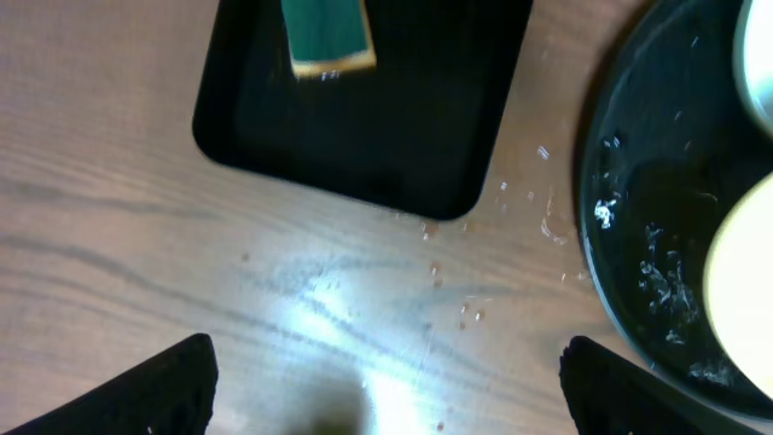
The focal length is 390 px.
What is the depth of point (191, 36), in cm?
27.6
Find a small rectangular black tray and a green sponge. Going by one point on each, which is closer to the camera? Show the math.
Small rectangular black tray: pixel (362, 133), depth ~ 28.6 cm
Green sponge: pixel (326, 34), depth ~ 25.6 cm
Depths: 25.6 < 28.6
Closer to the camera: green sponge
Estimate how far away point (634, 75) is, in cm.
28.1
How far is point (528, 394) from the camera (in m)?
0.308
